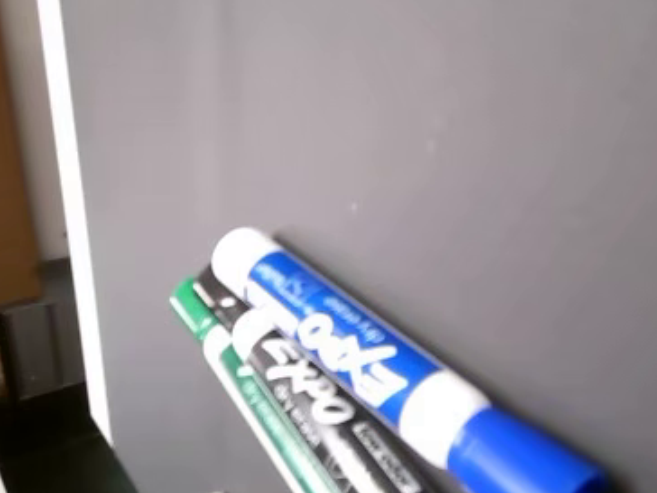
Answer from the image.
- point-to-point distance point (15, 383)–point (55, 53) (cm): 235.1
- point (55, 53) vs point (15, 383) closest: point (55, 53)
- depth of point (630, 436) (cm): 10.0
- true distance point (385, 6) to point (345, 143) (cm): 3.2
- point (630, 436) to point (502, 414) straight line (cm): 2.2
- camera depth of point (345, 143) (cm): 14.7
